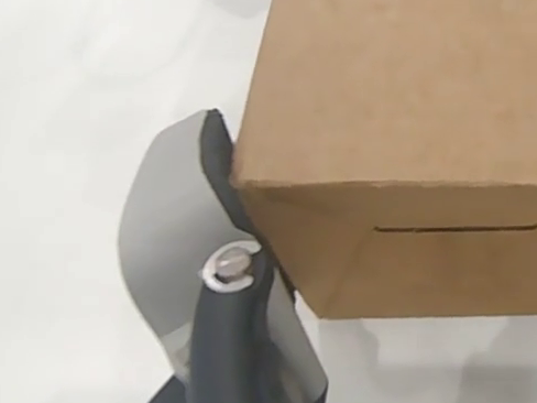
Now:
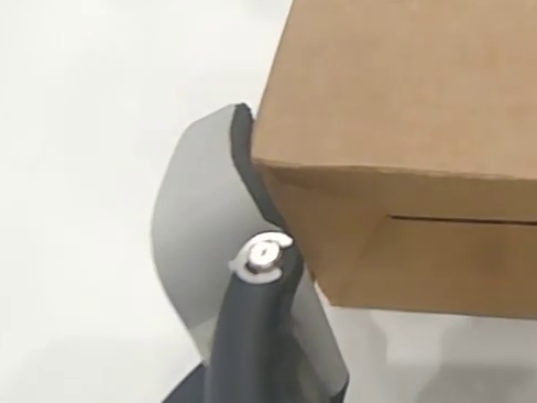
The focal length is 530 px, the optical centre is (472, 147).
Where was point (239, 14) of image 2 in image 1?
[107, 76]
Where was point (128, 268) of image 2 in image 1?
[8, 370]
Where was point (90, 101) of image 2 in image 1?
out of view
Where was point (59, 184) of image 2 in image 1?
out of view
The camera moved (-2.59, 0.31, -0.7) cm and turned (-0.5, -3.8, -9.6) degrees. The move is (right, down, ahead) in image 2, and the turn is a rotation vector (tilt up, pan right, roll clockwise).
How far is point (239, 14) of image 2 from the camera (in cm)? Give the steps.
Match in image 1: (107, 76)
Lens distortion: too large to triangulate
Depth by eye ≈ 22.1 cm
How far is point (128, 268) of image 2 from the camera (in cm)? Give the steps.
Match in image 1: (8, 370)
Lens distortion: too large to triangulate
Depth by eye ≈ 16.0 cm
